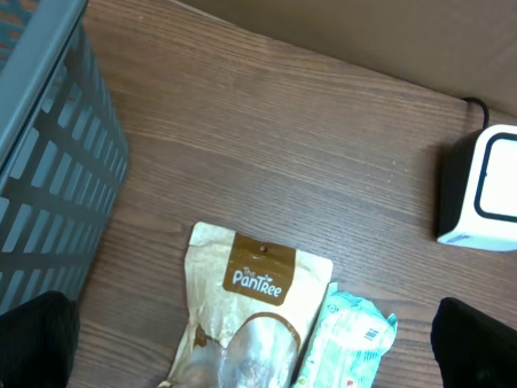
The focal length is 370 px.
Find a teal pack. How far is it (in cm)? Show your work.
Location: (354, 334)
Edge pixels: (313, 334), (381, 358)
Size in pixels = √((381 - 313)² + (358 - 334)²) = 72 px
Real size ≈ 7.5 cm
Depth = focal length × real size / size in pixels = 370 × 7.5 / 72 = 38.5 cm
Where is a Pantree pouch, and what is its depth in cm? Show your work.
Location: (257, 280)
Edge pixels: (188, 306), (305, 337)
Size in pixels = √((305 - 188)² + (337 - 306)²) = 121 px
Real size ≈ 12.2 cm
Depth = focal length × real size / size in pixels = 370 × 12.2 / 121 = 37.3 cm
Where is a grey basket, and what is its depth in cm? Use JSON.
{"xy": [7, 150], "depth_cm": 15.0}
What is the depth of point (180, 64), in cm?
44.9
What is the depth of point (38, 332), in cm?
8.2
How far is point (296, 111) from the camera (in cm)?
44.4
